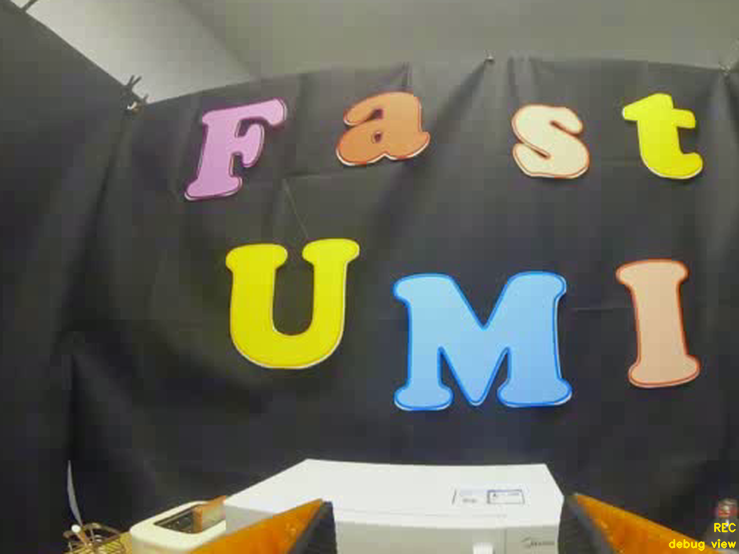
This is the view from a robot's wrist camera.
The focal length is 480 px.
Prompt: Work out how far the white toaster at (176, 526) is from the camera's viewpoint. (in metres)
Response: ~0.542 meters

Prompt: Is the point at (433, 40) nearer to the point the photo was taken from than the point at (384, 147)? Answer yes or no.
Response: no

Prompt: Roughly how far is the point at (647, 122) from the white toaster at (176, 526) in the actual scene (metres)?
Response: ~1.290 meters

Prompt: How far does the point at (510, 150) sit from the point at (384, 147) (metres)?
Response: ~0.285 meters

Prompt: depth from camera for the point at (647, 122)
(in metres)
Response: ~0.940 meters

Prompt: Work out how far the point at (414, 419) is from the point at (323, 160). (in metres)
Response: ~0.692 meters

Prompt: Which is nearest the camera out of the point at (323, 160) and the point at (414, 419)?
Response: the point at (414, 419)

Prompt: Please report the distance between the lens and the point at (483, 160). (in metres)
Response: ~1.001 meters

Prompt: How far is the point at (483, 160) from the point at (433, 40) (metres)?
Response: ~1.728 meters

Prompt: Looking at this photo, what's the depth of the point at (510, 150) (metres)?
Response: ~0.994 meters

